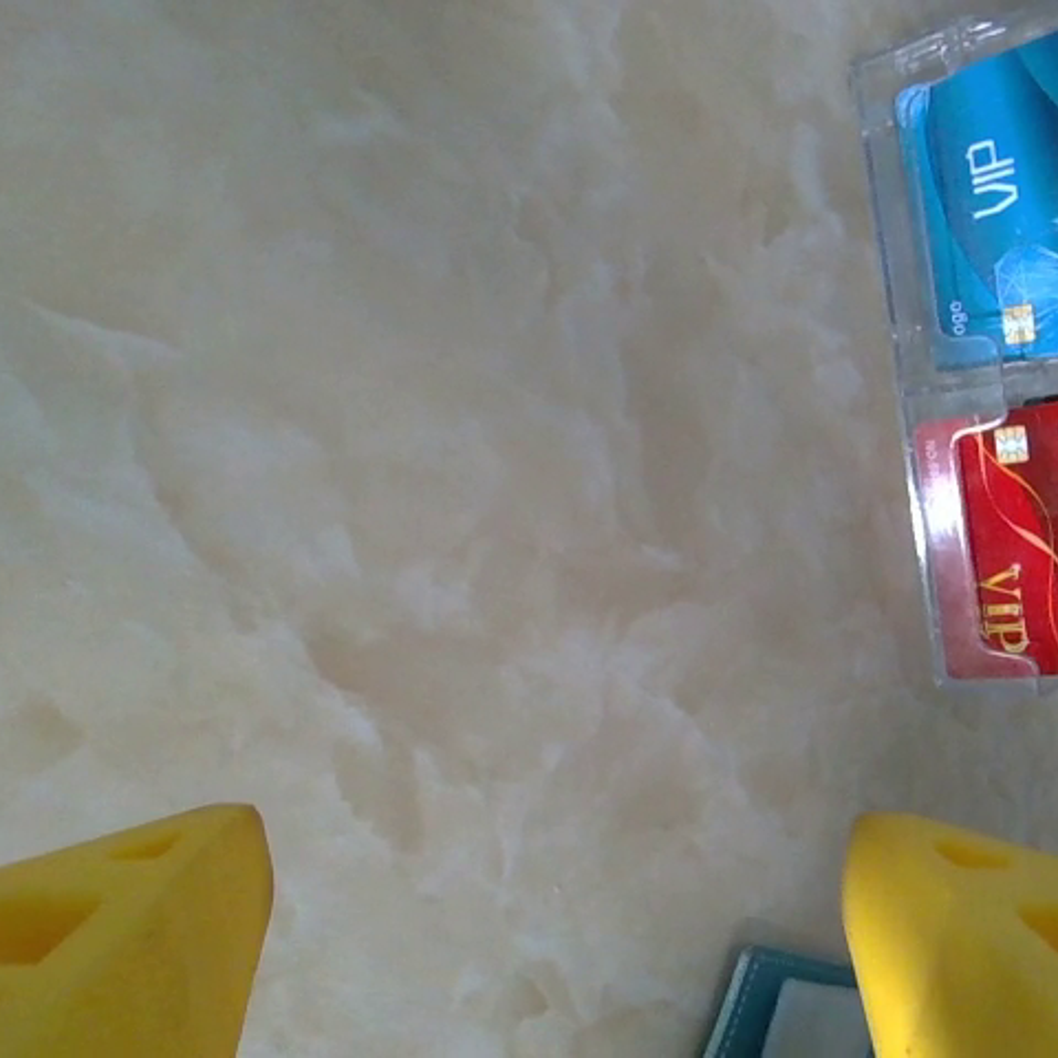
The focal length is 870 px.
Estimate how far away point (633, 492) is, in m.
0.212
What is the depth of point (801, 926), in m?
0.251
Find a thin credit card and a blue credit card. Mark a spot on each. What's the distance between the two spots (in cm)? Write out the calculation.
Thin credit card: at (1041, 474), depth ≈ 25.7 cm
Blue credit card: at (1008, 142), depth ≈ 24.4 cm
Gap across the image ≈ 9.5 cm
Depth gap = 25.7 - 24.4 = 1.3 cm
Straight-line distance = √(gap across the image² + depth gap²) = √(9.5² + 1.3²) = 9.6 cm
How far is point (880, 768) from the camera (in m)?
0.271
